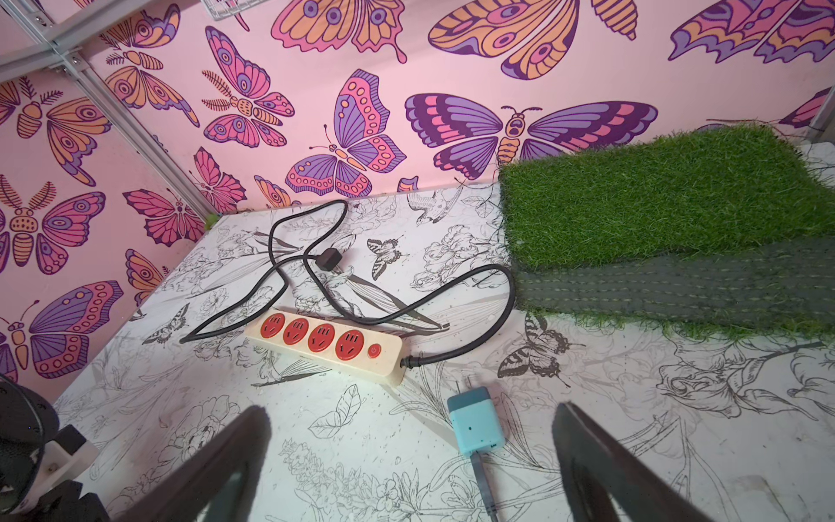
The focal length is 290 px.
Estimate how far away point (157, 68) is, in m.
0.57
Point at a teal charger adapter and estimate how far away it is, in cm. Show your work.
Pixel: (474, 424)
Edges: (453, 428), (497, 415)
Apparent size = sqrt((497 - 453)^2 + (428 - 415)^2) = 46 px
True size ≈ 4.1 cm
Distance from the camera = focal length * true size / apparent size = 290 * 4.1 / 46 = 25.8 cm
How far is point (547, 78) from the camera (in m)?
0.43
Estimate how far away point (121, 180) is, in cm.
65.5
